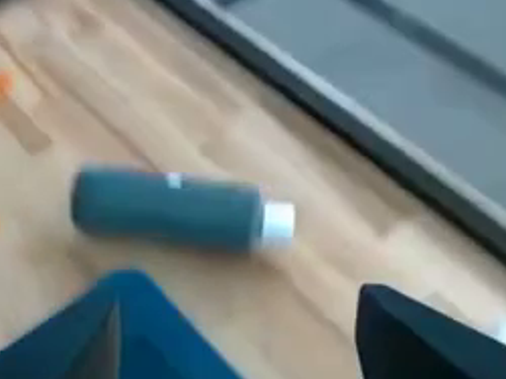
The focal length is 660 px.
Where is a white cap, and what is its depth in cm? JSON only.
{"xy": [278, 211], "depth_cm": 47.7}
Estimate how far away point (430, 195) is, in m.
0.516
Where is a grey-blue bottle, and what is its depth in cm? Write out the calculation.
Location: (175, 209)
Edge pixels: (71, 197), (294, 222)
Apparent span = √((294 − 71)² + (222 − 197)²) = 224 px
Real span ≈ 16.2 cm
Distance from the camera = focal length × real span ÷ apparent span = 660 × 16.2 ÷ 224 = 47.7 cm
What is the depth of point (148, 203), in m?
0.477
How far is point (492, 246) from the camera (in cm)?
48.9
